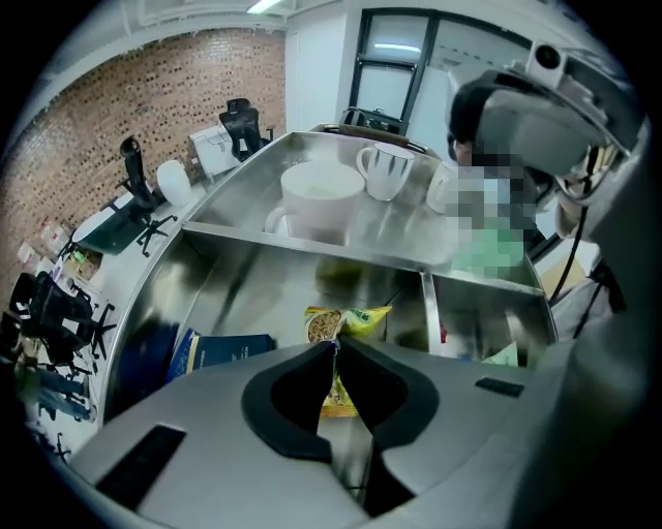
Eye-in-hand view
Tell me if the point at 386,175 is farther away than the bowl seen at 321,190.
(a) No
(b) Yes
(b)
Compare the depth of the point at 241,155 and the point at 208,236; which is closer to the camera?
(a) the point at 241,155
(b) the point at 208,236
(b)
What's the distance to the point at 260,205 from the camera position?
(a) 26.0 centimetres
(b) 53.4 centimetres
(c) 109.5 centimetres
(d) 224.8 centimetres
(a)
For this image, determine the depth of the point at 327,189.
(a) 7.9 centimetres
(b) 13.4 centimetres
(b)
Can you tell if the point at 313,145 is more than 17 centimetres away from the camera?
(a) Yes
(b) No
(a)
Range to the point at 377,223?
(a) 26.4 centimetres
(b) 17.8 centimetres
(c) 12.0 centimetres
(d) 8.1 centimetres
(a)
